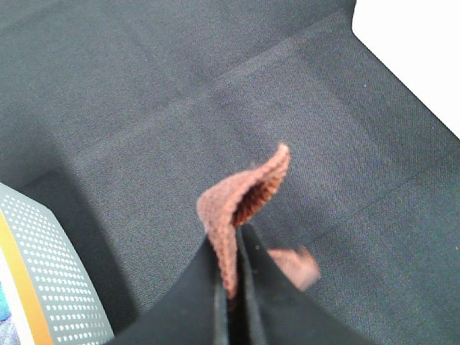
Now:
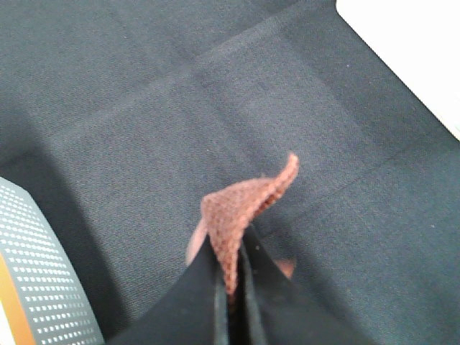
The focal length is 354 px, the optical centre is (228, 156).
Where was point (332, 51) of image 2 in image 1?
[349, 71]
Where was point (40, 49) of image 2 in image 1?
[65, 72]
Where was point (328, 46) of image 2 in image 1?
[344, 66]
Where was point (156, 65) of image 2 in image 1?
[175, 87]
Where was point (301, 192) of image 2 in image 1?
[320, 213]
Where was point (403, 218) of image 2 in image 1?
[426, 240]
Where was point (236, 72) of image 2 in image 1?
[253, 92]
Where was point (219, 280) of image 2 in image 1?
on the gripper
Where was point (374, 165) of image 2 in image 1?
[394, 185]
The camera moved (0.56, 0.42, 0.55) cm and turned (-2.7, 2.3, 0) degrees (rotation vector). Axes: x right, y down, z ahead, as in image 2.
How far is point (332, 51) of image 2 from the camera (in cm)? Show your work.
In image 1: (349, 71)
Lens distortion: small
Without the rotation = (349, 71) rotated by (2.7, -2.3, 0) degrees = (335, 54)
Shift in x = 335 − 332 = 3 px, too small to triangulate
Depth by eye ≈ 55.7 cm
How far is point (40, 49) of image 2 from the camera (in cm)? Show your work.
In image 1: (65, 72)
Lens distortion: small
Without the rotation = (65, 72) rotated by (2.7, -2.3, 0) degrees = (45, 52)
Shift in x = 45 − 40 = 5 px, too small to triangulate
Depth by eye ≈ 59.5 cm
